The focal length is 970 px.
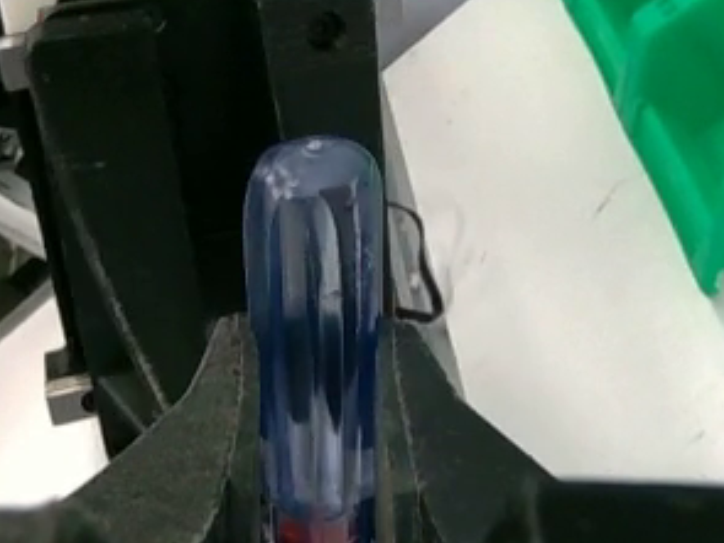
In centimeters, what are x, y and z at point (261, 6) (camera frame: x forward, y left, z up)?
(17.2, 1.8, 4.8)

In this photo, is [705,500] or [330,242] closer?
[705,500]

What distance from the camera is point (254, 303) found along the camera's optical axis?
137mm

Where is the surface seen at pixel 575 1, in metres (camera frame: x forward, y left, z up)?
(0.569, -0.127, 0.162)

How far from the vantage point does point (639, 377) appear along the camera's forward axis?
47.2cm

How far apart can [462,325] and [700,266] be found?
0.567 ft

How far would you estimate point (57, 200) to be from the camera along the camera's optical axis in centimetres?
17.9

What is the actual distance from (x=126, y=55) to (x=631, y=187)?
411 mm

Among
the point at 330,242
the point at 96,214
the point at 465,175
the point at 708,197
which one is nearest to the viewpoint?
the point at 330,242

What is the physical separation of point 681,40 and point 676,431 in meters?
0.183

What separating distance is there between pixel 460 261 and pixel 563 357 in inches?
4.35

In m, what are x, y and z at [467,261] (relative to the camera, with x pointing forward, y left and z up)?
(0.592, -0.064, 0.007)

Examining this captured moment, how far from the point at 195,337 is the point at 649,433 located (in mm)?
331

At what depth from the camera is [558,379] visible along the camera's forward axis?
0.505 meters

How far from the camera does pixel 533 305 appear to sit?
53.9 centimetres

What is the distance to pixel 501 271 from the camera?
56.8 centimetres

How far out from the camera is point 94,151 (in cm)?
16.6

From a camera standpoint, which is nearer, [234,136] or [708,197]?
[234,136]

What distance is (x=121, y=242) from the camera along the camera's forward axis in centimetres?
16.9

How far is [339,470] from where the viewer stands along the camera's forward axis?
139 mm

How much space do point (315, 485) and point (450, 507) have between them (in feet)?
0.212

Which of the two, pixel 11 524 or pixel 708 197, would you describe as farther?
pixel 708 197

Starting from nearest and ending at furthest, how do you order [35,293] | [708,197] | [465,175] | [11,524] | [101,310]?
[11,524] < [101,310] < [708,197] < [465,175] < [35,293]
